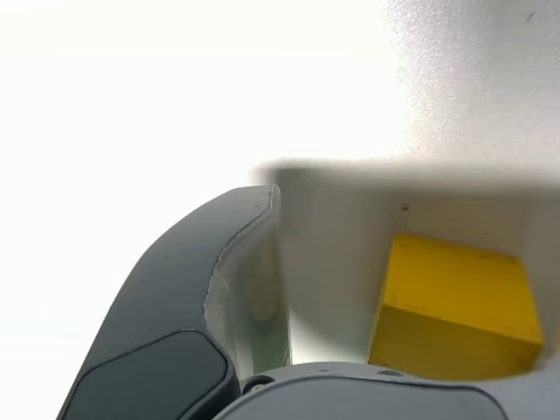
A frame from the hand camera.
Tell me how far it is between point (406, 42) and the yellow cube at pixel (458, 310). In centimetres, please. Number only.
7.4
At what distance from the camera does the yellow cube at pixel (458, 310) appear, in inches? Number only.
4.6
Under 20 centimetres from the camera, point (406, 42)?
yes
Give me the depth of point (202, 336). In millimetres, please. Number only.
73
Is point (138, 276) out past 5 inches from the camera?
no
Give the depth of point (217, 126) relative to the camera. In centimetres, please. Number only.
15.0
